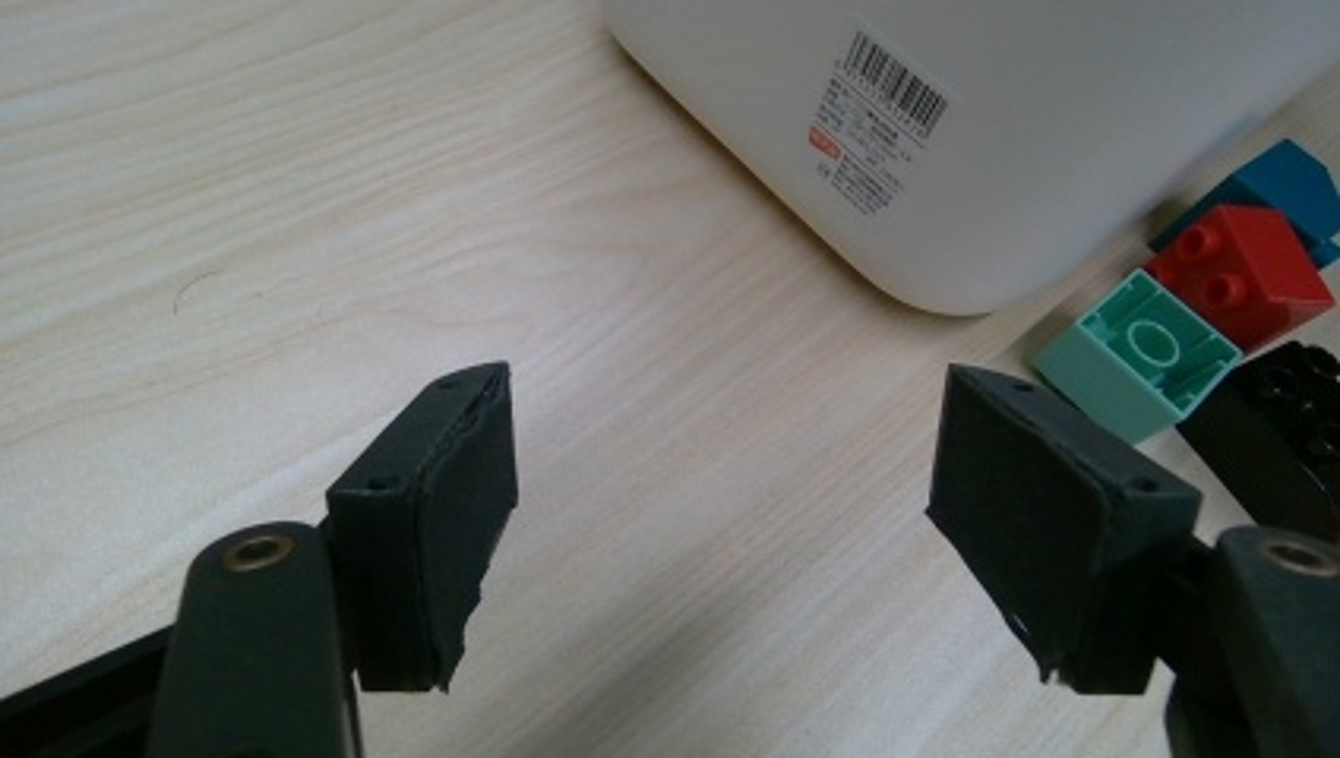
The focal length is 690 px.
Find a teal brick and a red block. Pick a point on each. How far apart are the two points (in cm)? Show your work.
Teal brick: at (1136, 361), depth ≈ 16.5 cm
Red block: at (1234, 266), depth ≈ 17.3 cm
Gap in the image plane ≈ 3.9 cm
Depth gap = 17.3 - 16.5 = 0.8 cm
Total distance = √(gap in the image plane² + depth gap²) = √(3.9² + 0.8²) = 4.0 cm
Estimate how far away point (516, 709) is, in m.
0.128
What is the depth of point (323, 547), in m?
0.067
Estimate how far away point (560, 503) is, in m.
0.148
